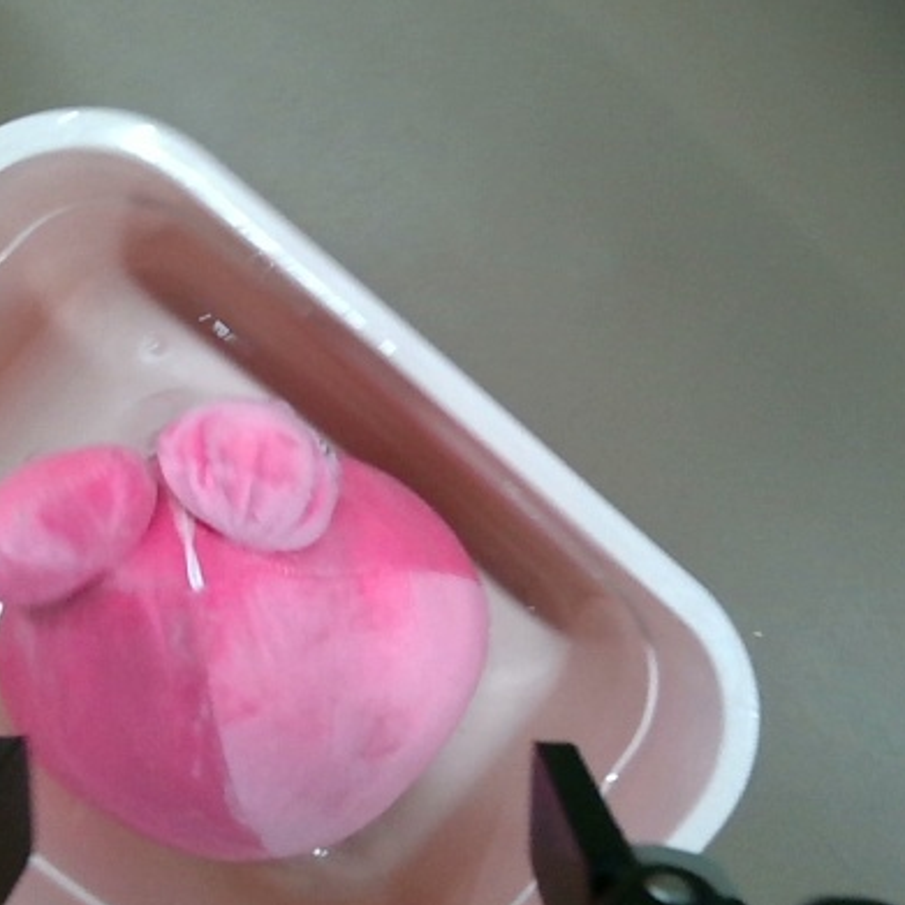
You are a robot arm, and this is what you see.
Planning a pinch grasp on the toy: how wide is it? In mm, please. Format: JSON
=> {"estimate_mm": 188}
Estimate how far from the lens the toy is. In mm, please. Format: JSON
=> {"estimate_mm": 308}
